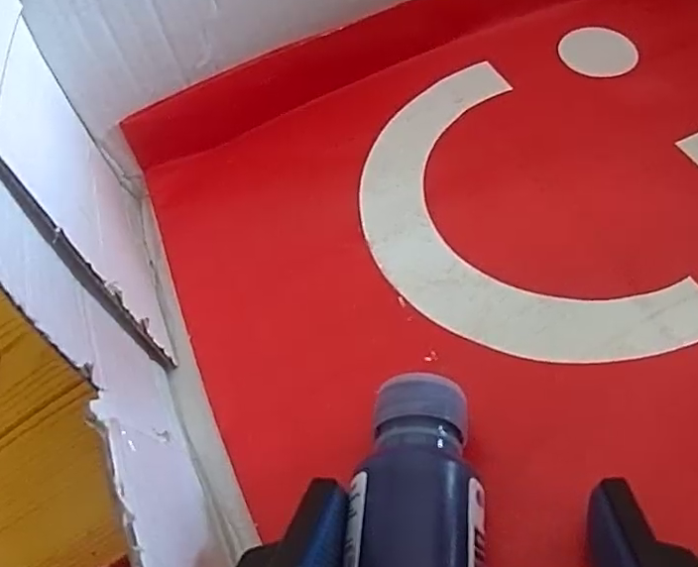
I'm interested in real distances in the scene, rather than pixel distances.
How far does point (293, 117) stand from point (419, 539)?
166 millimetres

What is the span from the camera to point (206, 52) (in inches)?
7.89

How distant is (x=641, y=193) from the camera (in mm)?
173

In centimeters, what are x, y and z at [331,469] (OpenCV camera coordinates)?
(-0.5, 4.5, 14.5)

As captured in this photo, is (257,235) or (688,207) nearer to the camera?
(688,207)

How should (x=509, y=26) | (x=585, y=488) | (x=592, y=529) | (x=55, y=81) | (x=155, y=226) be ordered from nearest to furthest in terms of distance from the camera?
1. (x=592, y=529)
2. (x=585, y=488)
3. (x=55, y=81)
4. (x=155, y=226)
5. (x=509, y=26)

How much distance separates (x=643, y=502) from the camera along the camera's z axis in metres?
0.119

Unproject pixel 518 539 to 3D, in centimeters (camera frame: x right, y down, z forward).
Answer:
(3.6, 5.7, 12.3)

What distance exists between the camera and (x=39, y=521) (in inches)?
6.41

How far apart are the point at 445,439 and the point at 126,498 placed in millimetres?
66

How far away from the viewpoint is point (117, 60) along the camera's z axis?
0.187 metres

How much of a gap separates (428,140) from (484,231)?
46 mm

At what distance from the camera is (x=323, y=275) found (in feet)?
0.593

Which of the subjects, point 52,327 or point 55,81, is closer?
point 52,327

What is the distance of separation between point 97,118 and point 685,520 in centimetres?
21.6

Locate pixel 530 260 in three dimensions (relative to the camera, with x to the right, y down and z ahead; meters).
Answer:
(0.052, -0.007, 0.168)

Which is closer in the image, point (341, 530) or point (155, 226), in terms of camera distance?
point (341, 530)

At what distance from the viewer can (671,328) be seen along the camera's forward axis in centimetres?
14.4

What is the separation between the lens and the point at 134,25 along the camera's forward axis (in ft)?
0.597

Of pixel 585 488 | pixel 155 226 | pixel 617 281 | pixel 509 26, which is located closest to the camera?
pixel 585 488

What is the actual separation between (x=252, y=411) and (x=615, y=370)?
0.096 m

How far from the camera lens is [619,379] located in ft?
0.458

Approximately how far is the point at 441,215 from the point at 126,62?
4.71 inches
